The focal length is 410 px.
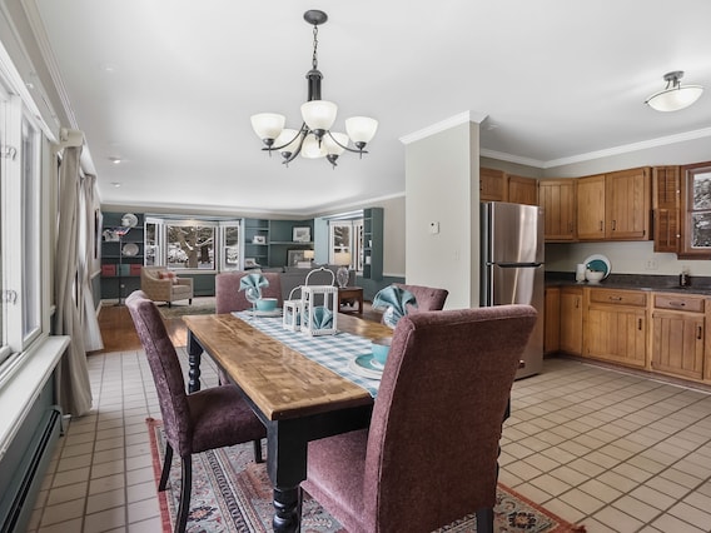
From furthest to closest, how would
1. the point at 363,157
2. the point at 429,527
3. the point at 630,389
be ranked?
the point at 363,157 > the point at 630,389 > the point at 429,527

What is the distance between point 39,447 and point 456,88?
3347 mm

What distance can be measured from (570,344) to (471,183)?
2355 mm

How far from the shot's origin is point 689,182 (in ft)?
13.0

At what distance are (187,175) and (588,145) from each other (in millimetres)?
5602

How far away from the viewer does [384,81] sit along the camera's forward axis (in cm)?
288

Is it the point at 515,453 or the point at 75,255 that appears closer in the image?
the point at 515,453

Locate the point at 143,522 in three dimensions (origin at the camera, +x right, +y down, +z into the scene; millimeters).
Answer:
(-907, 1094, 1767)

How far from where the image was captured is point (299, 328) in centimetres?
219

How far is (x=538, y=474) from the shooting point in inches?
85.5

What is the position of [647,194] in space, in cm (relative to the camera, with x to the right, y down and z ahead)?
(295, -73, 410)

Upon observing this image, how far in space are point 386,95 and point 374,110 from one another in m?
0.33

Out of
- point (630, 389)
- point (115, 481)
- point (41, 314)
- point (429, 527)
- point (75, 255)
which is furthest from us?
point (630, 389)

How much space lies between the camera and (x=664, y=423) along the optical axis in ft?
9.42

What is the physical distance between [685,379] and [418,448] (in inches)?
151

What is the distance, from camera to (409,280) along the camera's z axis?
163 inches

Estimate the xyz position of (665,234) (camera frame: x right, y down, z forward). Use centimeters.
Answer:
(310, -32, 406)

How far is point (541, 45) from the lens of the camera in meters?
2.37

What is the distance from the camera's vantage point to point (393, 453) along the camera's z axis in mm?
1066

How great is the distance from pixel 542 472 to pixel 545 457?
0.18m

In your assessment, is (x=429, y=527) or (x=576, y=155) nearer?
(x=429, y=527)

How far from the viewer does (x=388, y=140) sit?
4.35 m
